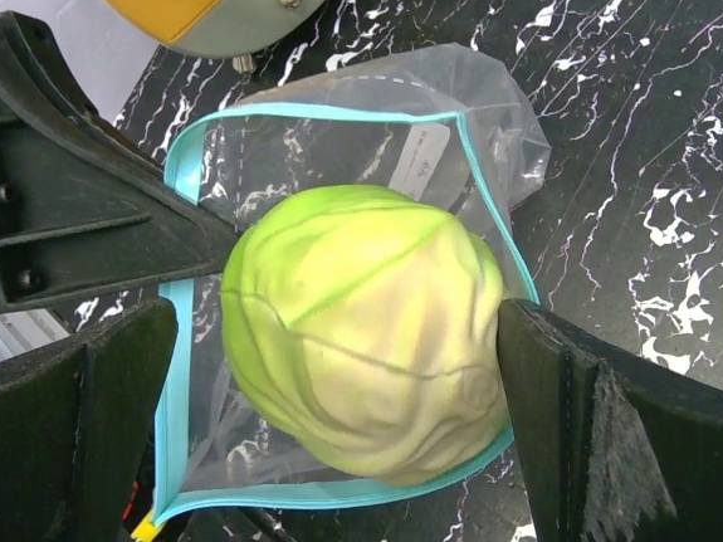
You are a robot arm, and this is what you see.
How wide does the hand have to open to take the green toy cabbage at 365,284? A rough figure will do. Approx. 8 centimeters
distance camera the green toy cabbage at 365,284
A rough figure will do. Approx. 14 centimeters
